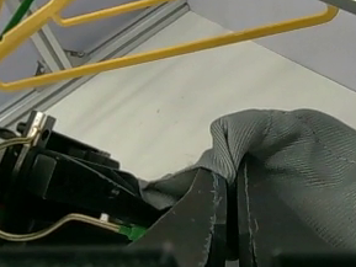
(1) What is the distance between the camera and the surface at x=173, y=39?
Solution: about 101.3 centimetres
(2) Could you estimate how far the surface at x=112, y=181 is from the camera?
Solution: about 27.1 centimetres
(3) I'm trying to figure out if the surface at x=82, y=147 or the surface at x=33, y=150 is closer to the camera. Which?
Solution: the surface at x=33, y=150
(4) What is the direct line distance between the surface at x=173, y=39 and the surface at x=326, y=261?
Solution: about 100.2 centimetres
(5) the depth at the surface at x=326, y=261?
Solution: about 3.3 centimetres
